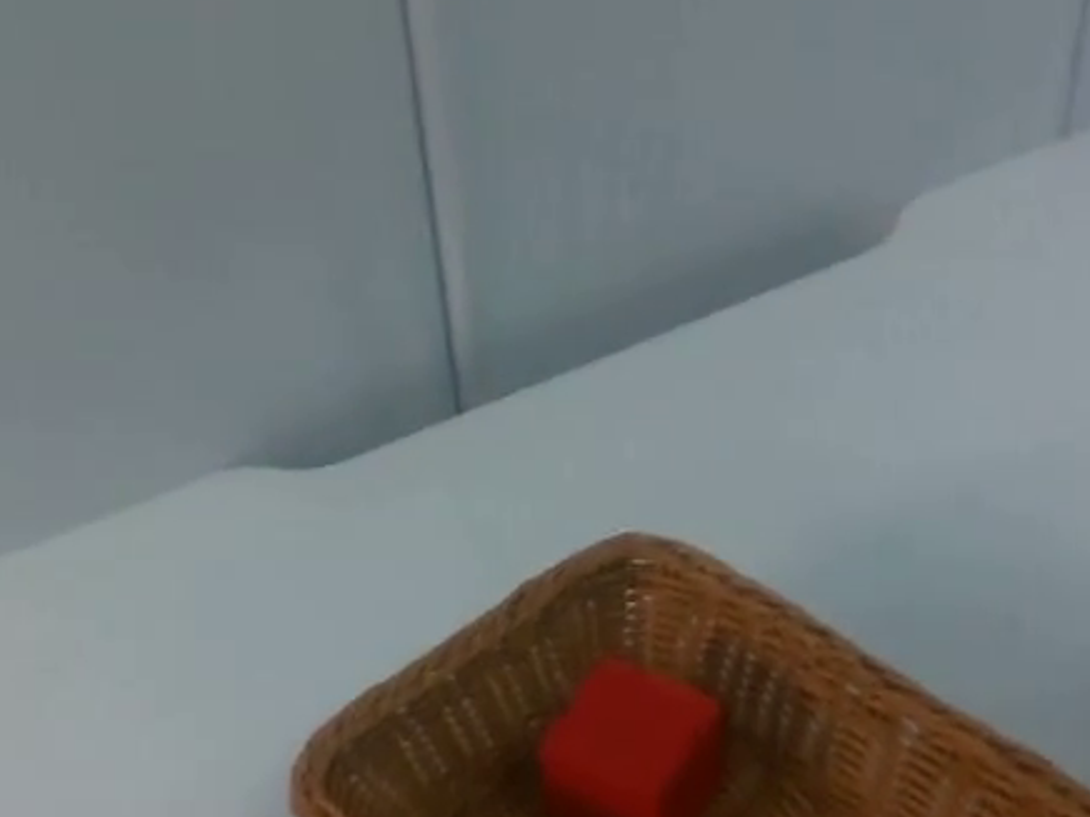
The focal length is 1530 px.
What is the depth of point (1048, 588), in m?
0.661
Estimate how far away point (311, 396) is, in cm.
79.0
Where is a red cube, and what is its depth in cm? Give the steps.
Pixel: (631, 763)
Edges: (552, 722), (711, 796)
Size in pixels = sqrt((711 - 552)^2 + (796 - 722)^2) = 175 px
Physical size ≈ 6.7 cm
Depth = focal length * physical size / size in pixels = 1530 * 6.7 / 175 = 58.6 cm
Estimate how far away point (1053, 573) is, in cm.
66.7
